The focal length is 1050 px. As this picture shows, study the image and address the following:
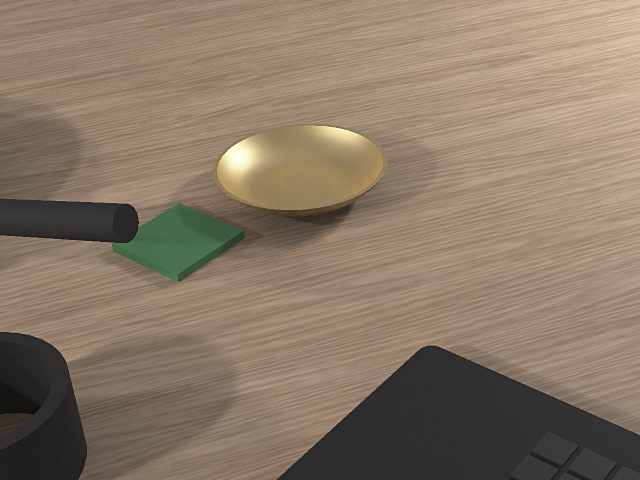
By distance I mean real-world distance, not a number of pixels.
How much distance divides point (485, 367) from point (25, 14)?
689mm

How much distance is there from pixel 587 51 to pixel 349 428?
504mm

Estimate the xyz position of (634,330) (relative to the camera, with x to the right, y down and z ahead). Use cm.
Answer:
(17.3, 5.0, 57.6)

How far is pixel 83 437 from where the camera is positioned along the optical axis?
0.516m

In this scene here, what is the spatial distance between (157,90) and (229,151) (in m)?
0.170

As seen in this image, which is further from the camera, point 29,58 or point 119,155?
point 29,58

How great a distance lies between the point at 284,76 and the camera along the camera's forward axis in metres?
0.881

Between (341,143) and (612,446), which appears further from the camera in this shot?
(341,143)

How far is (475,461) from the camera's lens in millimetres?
484

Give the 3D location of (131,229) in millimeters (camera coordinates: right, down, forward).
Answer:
(-104, -6, 579)

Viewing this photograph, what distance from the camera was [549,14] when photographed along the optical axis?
962mm

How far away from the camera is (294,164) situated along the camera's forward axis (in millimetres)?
745

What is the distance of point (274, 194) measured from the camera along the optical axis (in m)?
0.712

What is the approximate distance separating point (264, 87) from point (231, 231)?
0.746ft

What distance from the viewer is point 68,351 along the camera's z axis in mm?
588

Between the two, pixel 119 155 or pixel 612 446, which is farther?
pixel 119 155

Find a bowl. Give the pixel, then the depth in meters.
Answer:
[300, 169], 0.738 meters

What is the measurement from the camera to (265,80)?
0.876 m
